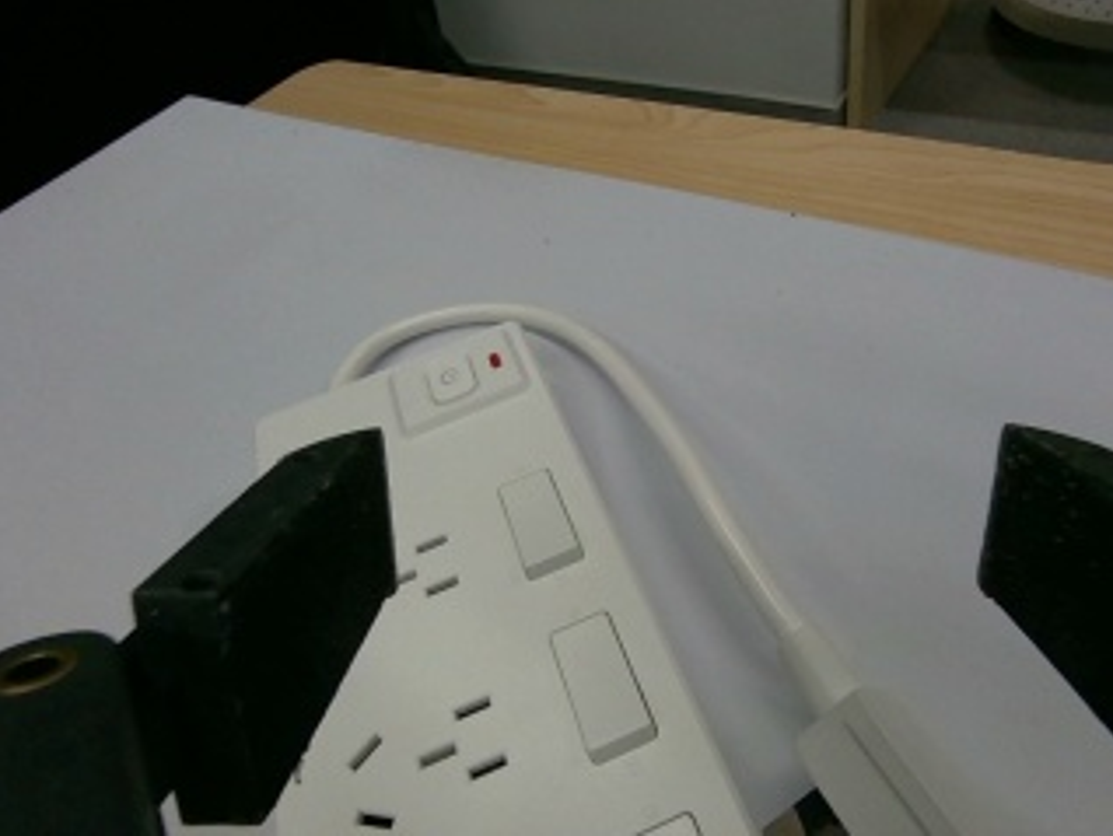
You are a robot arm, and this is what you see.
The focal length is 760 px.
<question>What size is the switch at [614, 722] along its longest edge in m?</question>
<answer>Around 0.027 metres.</answer>
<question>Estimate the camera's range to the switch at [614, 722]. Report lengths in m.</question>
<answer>Around 0.148 metres.</answer>
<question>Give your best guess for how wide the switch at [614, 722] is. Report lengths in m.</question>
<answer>Around 0.013 metres.</answer>
